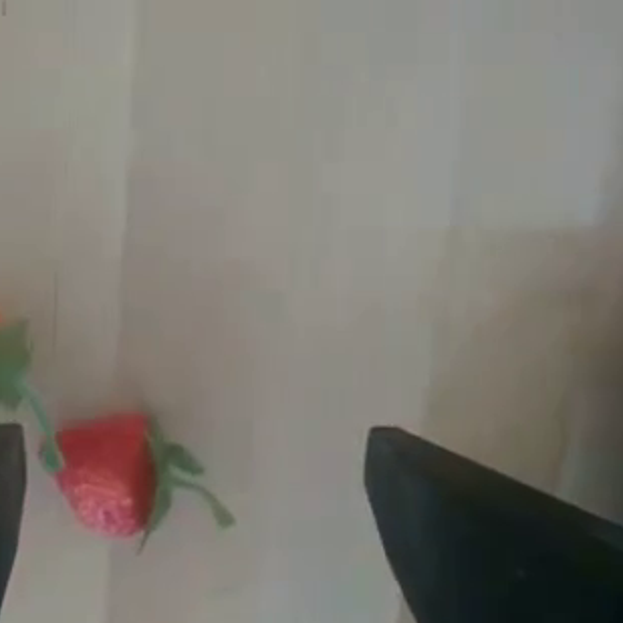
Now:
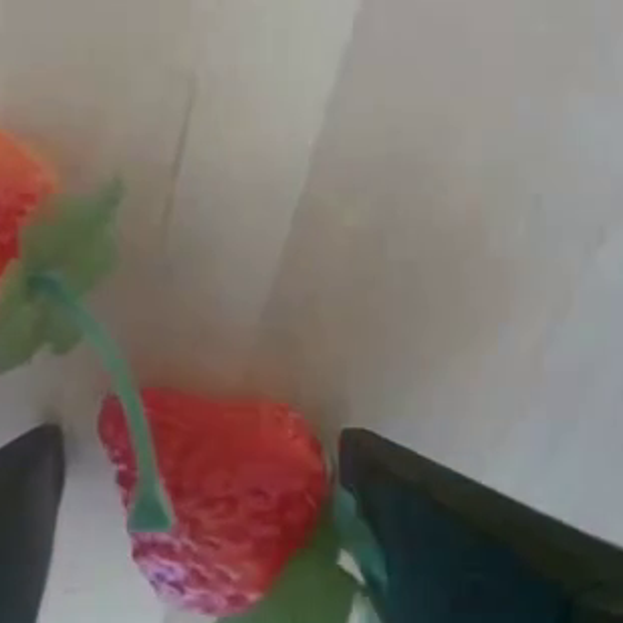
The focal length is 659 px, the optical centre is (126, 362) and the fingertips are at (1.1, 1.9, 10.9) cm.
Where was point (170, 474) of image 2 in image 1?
[77, 457]
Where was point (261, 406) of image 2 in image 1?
[127, 426]
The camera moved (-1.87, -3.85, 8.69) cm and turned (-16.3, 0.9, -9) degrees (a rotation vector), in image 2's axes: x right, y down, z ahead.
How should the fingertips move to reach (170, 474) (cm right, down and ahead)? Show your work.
Match in image 1: (77, 457)
Lens distortion: small
Corrected for the turn = (77, 457) rotated by (16.3, -0.9, 9) degrees = (67, 259)
Parallax in y = 259 - 474 = -215 px
Pixels from centre = 259 - 362 = -103 px
Depth = (focal length · move down - pixels from centre · move ahead) / parallax = (659 · (-3.85) - (-103) · 8.69) / (-215) = (-2537.15 - (-895.07)) / (-215) = -1642.08 / (-215) = 7.6 cm
Right of the camera = (x - centre x) · depth / focal length = (170 - 126) · 7.6 / 659 = 0.5 cm
Down from the camera = (y - centre y) · depth / focal length = (474 - 362) · 7.6 / 659 = 1.3 cm
Offset = (right, down, depth) - fingertips = (0.5, 1.3, 7.6) - (1.1, 1.9, 10.9) = (-0.6, -0.6, -3.3) cm
Between the fingers? maybe
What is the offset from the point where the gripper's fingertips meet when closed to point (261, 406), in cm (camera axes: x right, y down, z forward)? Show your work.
Match in image 1: (127, 426)
Lens distortion: small
Corrected for the turn = (127, 426) rotated by (16.3, -0.9, 9) degrees = (121, 236)
Parallax in y = 236 - 406 = -170 px
Pixels from centre = 236 - 362 = -126 px
Depth = (focal length · move down - pixels from centre · move ahead) / parallax = (659 · (-3.85) - (-126) · 8.69) / (-170) = (-2537.15 - (-1094.94)) / (-170) = -1442.21 / (-170) = 8.5 cm
Right of the camera = (x - centre x) · depth / focal length = (261 - 126) · 8.5 / 659 = 1.7 cm
Down from the camera = (y - centre y) · depth / focal length = (406 - 362) · 8.5 / 659 = 0.6 cm
Offset = (right, down, depth) - fingertips = (1.7, 0.6, 8.5) - (1.1, 1.9, 10.9) = (0.6, -1.3, -2.4) cm
Between the fingers? no
